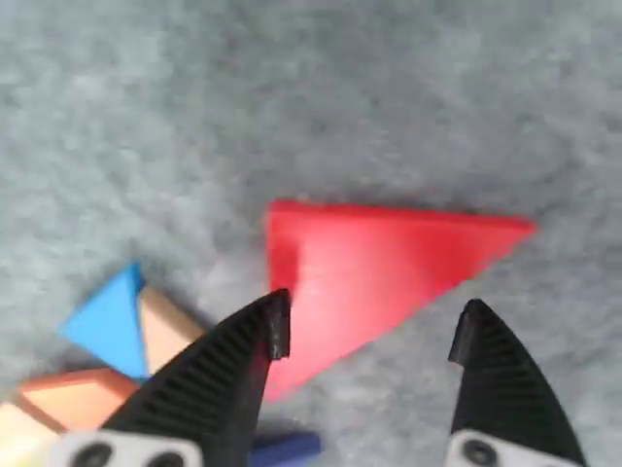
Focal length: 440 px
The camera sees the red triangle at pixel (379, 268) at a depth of 12.2 centimeters.
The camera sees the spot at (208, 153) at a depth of 11.8 centimeters.
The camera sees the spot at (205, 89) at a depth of 11.2 centimeters.
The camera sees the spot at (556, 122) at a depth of 11.0 centimeters.
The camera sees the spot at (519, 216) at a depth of 12.0 centimeters.
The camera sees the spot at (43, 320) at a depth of 14.7 centimeters.
